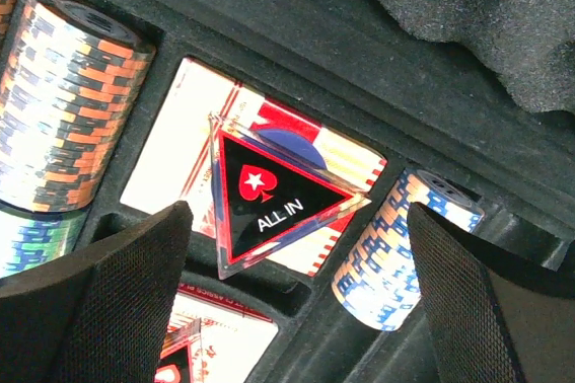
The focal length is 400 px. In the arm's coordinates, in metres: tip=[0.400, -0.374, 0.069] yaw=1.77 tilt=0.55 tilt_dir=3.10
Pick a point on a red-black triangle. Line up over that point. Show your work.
Red-black triangle: pixel (258, 221)
Where the gripper would land: (296, 200)
Gap right in the picture ≈ -0.015 m
Gap up in the picture ≈ -0.008 m
Picture right, in the arm's axes = (cos(yaw), sin(yaw)) = (cos(1.77), sin(1.77)) = (-0.198, 0.980)
Picture up, in the arm's axes = (-sin(yaw), cos(yaw)) = (-0.980, -0.198)
Move = gap right × picture right + gap up × picture up = -0.015 × (-0.198, 0.980) + (-0.008) × (-0.980, -0.198) = (0.011, -0.013) m
Goal = tip + move = (0.400, -0.374) + (0.011, -0.013) = (0.411, -0.387) m
Distance to move = √(0.011² + (-0.013)²) = 0.017 m
Lined up before moving (within 0.02 m)? 0.017 < 0.02, so yes
